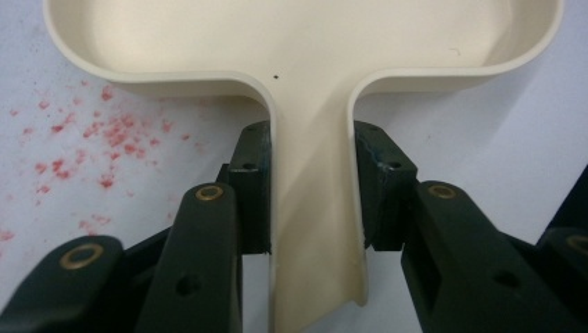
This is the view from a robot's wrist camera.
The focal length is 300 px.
The z-distance from the camera to point (340, 165) is 97 mm.
The z-distance from the camera to point (189, 165) is 122 mm.
The z-distance from the camera to point (405, 214) is 72 mm.
